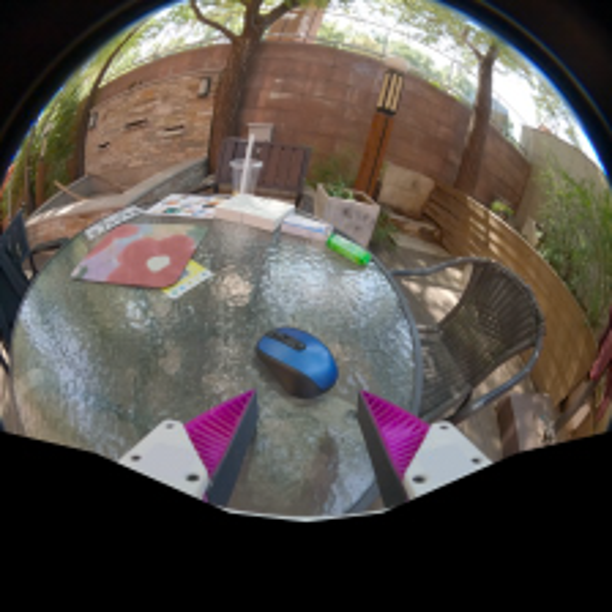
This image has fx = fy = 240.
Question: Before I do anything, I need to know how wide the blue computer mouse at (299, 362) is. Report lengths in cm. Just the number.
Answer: 5.6

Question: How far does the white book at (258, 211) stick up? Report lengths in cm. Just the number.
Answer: 3.2

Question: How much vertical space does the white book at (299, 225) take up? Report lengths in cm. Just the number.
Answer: 2.3

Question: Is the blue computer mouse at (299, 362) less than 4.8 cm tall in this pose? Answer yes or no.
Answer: Yes

